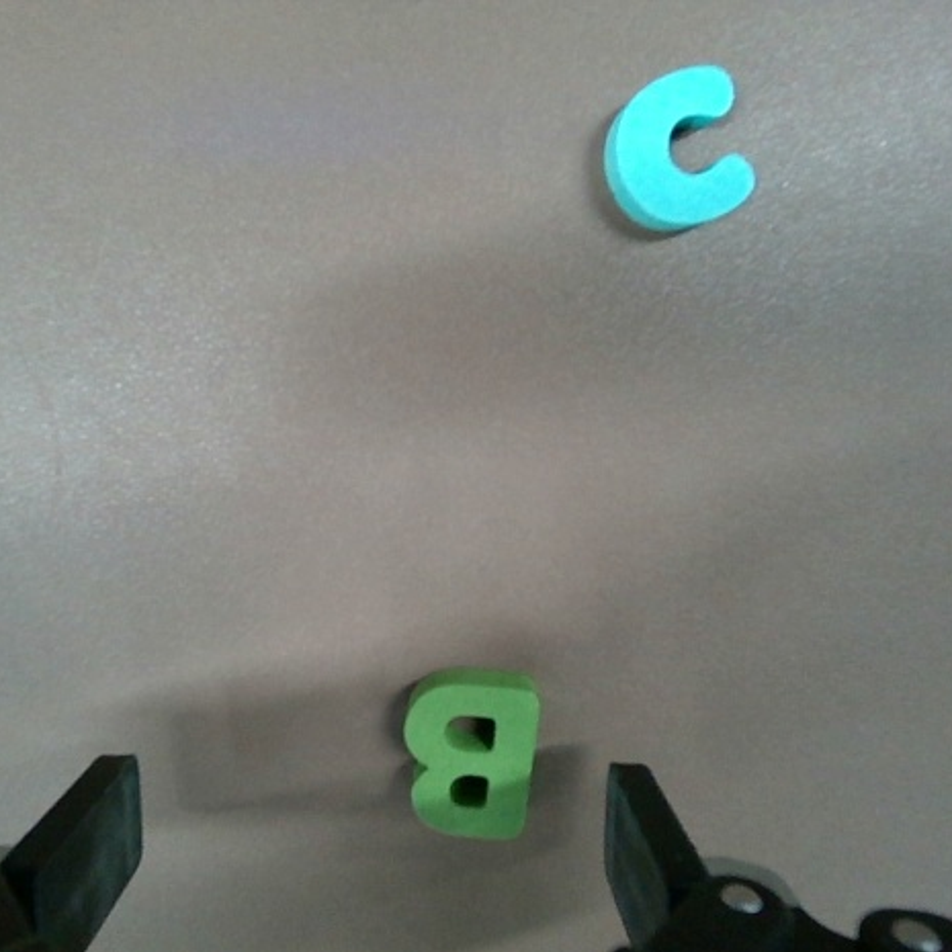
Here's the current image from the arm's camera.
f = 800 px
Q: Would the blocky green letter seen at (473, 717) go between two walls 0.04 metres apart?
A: Yes
